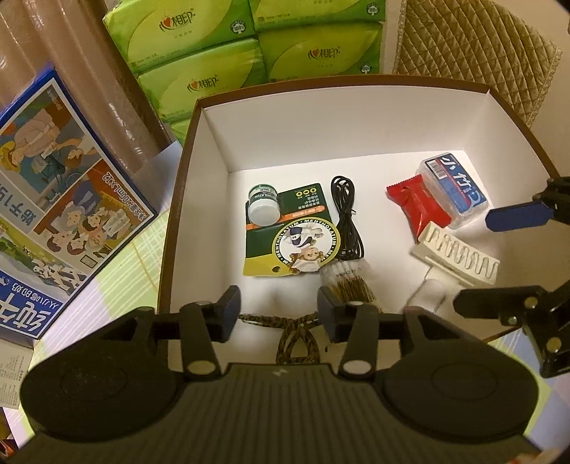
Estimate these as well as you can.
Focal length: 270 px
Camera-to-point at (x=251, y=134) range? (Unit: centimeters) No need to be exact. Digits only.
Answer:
29
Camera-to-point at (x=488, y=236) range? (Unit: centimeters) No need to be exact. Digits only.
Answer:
25
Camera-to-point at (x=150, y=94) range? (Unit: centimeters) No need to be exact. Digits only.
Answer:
24
